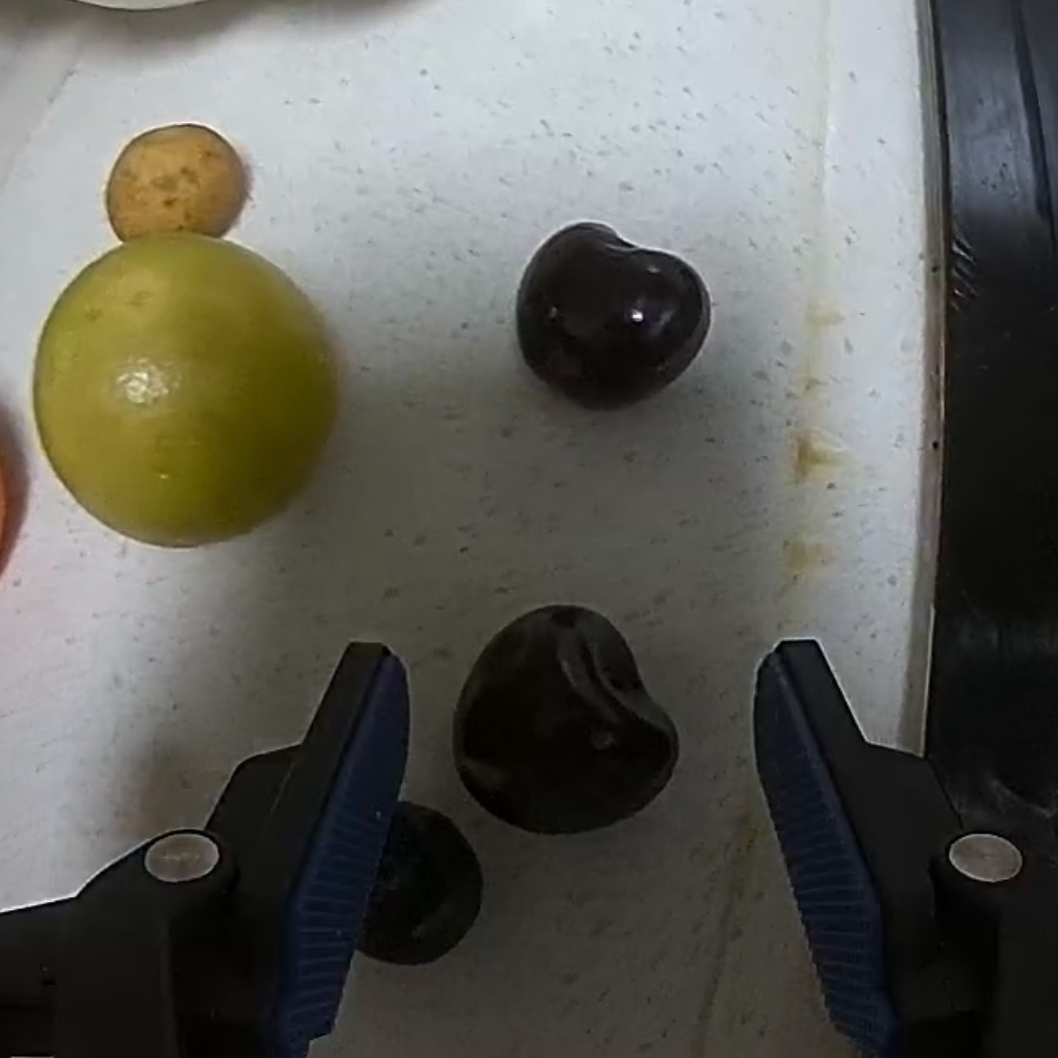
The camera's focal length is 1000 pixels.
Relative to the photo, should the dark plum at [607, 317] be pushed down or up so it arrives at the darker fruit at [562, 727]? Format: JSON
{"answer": "down"}

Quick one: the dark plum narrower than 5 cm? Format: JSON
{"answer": true}

